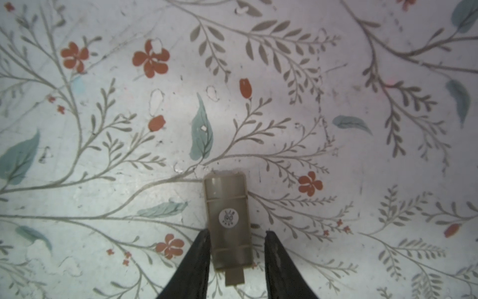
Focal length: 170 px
[INFO] sensor-to-beige-grey battery cover at (229, 220) distance: 96 mm
[INFO] required vertical fingertip shift to the beige-grey battery cover at (229, 220), wrist frame: up by 9 mm
